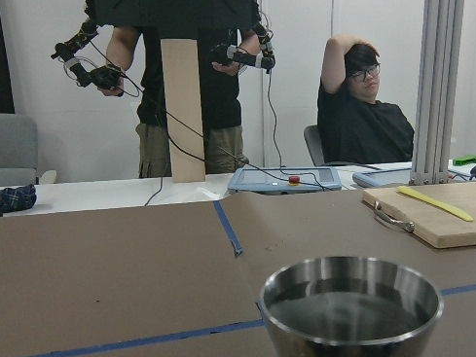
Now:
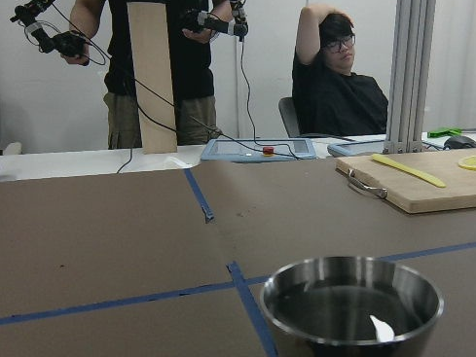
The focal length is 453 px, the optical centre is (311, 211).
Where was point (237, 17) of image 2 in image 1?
[264, 50]
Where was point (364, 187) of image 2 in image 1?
[391, 220]
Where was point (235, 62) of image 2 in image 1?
[261, 92]
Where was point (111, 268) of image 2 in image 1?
[144, 304]
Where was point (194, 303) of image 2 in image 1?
[224, 342]
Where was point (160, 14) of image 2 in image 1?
[191, 49]
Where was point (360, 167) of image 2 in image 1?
[386, 200]
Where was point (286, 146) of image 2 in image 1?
[312, 175]
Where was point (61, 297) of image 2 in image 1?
[97, 333]
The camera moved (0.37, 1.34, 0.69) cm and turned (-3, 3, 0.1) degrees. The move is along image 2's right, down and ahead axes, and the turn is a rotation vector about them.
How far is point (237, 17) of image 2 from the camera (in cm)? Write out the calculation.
Same point in image 1: (264, 50)
Lens distortion: small
Corrected for the turn = (264, 50) rotated by (3, -3, -0.1) degrees = (238, 22)
Disparity in y = 22 - 17 = 5 px, too small to triangulate
Estimated depth ≈ 132.1 cm
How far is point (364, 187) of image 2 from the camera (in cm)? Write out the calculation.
Same point in image 1: (391, 220)
Lens distortion: small
Corrected for the turn = (391, 220) rotated by (3, -3, -0.1) degrees = (367, 196)
Disparity in y = 196 - 187 = 9 px, too small to triangulate
Estimated depth ≈ 62.4 cm
